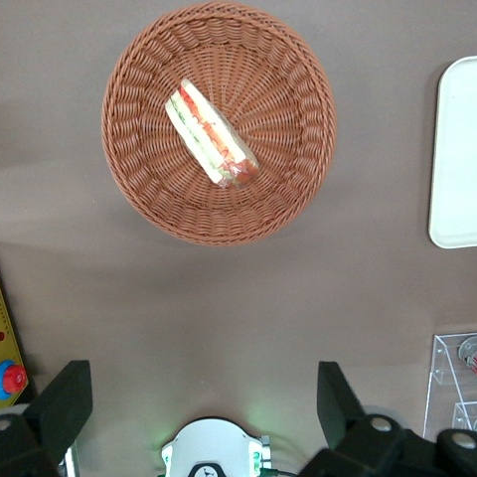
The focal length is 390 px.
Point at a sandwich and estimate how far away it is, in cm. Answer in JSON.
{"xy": [213, 138], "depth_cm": 43.7}
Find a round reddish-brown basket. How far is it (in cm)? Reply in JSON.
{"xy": [153, 189], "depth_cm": 53.7}
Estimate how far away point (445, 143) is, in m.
0.539
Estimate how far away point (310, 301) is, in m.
0.624
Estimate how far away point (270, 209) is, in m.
0.537
